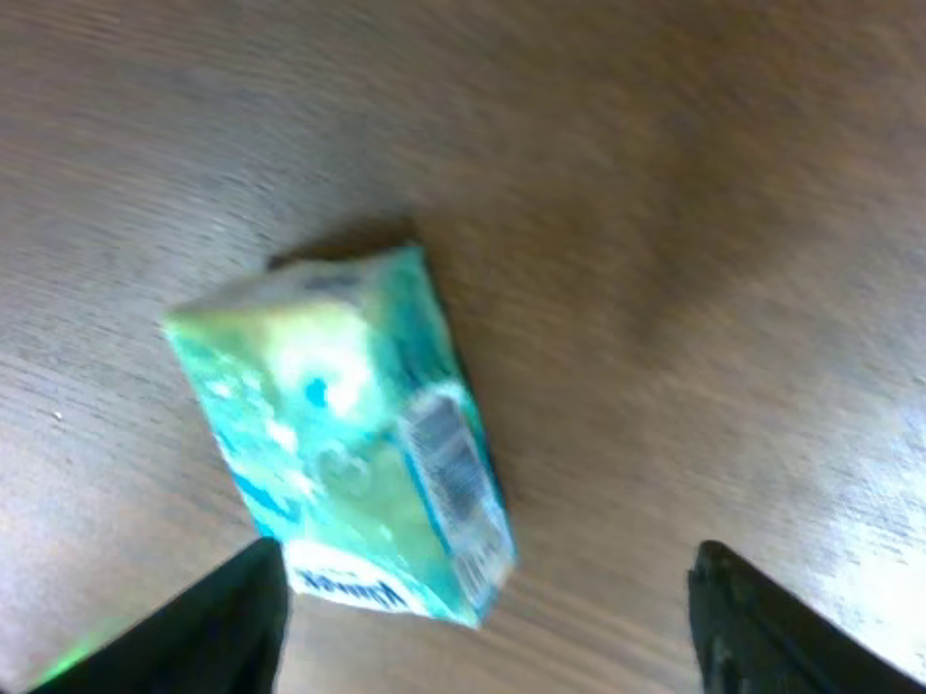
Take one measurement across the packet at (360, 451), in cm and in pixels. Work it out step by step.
Actual size ~ 5.0 cm
Endpoints: (244, 493), (477, 411)
Size in pixels = sqrt((477 - 244)**2 + (493 - 411)**2) = 247 px
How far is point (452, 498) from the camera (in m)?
0.119
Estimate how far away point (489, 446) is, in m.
0.141
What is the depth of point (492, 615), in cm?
17.0
